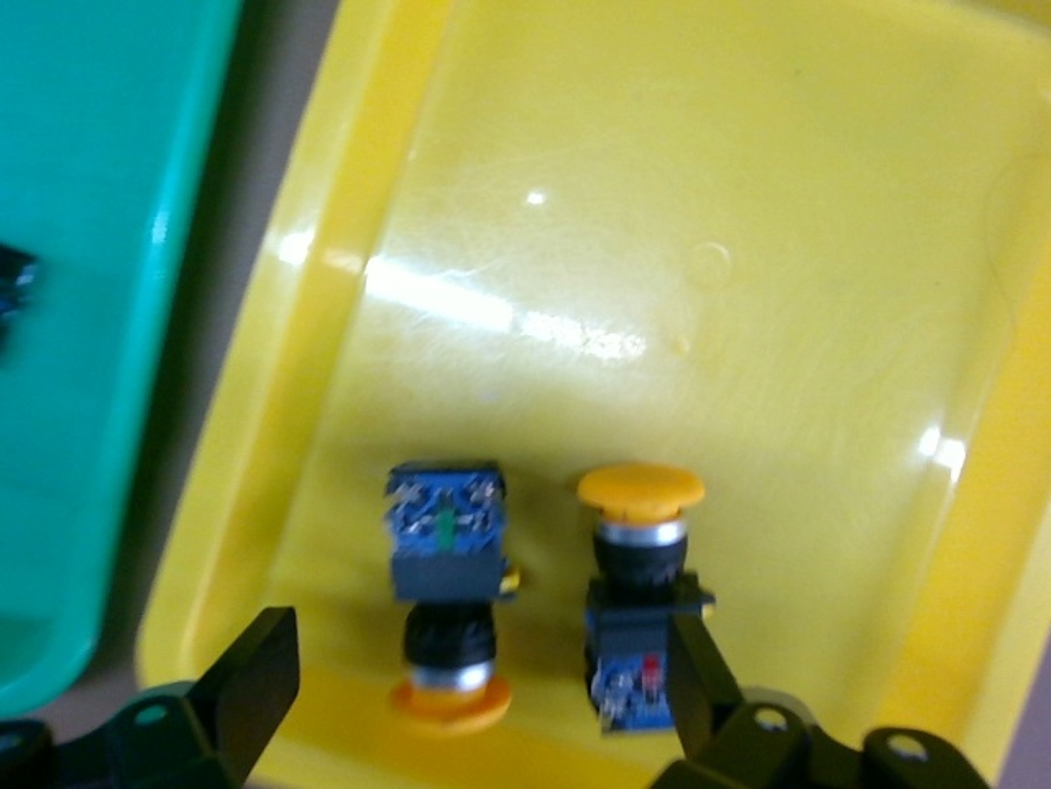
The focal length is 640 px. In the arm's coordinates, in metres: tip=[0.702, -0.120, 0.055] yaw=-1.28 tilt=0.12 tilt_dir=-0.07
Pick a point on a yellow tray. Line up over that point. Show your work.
Yellow tray: at (741, 216)
Where the gripper would land: (489, 595)
Gap right in the image ≈ 0.087 m
Gap up in the image ≈ 0.119 m
Image right, in the arm's axes = (cos(yaw), sin(yaw)) = (cos(-1.28), sin(-1.28)) = (0.287, -0.958)
Image up, in the arm's axes = (-sin(yaw), cos(yaw)) = (0.958, 0.287)
Move = gap right × image right + gap up × image up = 0.087 × (0.287, -0.958) + 0.119 × (0.958, 0.287) = (0.139, -0.049) m
Target = tip + move = (0.702, -0.120) + (0.139, -0.049) = (0.841, -0.169) m
Distance to move = √(0.139² + (-0.049)²) = 0.147 m
Already lined up (within 0.02 m)? 0.147 ≥ 0.02, so no
